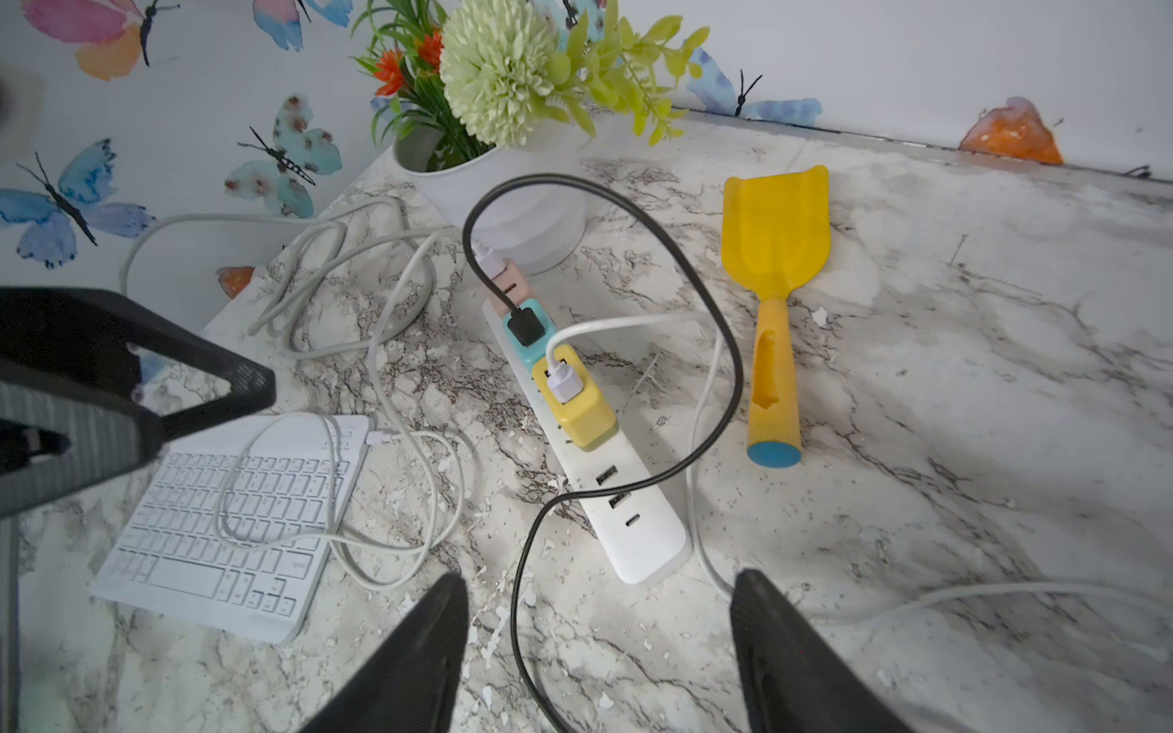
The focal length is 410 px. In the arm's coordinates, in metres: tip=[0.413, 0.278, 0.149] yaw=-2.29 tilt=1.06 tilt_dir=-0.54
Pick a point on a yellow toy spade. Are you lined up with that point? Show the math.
Yellow toy spade: pixel (774, 254)
Where the gripper would land if it went straight down: (672, 626)
Offset right in the picture ≈ 0.092 m
Offset up in the picture ≈ 0.207 m
Picture right, in the arm's axes = (cos(yaw), sin(yaw)) = (cos(-2.29), sin(-2.29)) = (-0.659, -0.752)
Picture up, in the arm's axes = (-sin(yaw), cos(yaw)) = (0.752, -0.659)
Move = offset right * picture right + offset up * picture up = 0.092 * (-0.659, -0.752) + 0.207 * (0.752, -0.659) = (0.095, -0.206) m
Goal = tip + move = (0.413, 0.278) + (0.095, -0.206) = (0.508, 0.072) m
Distance to move = sqrt(0.095^2 + (-0.206)^2) = 0.227 m
Lined up (within 0.02 m)? 0.227 >= 0.02, so no
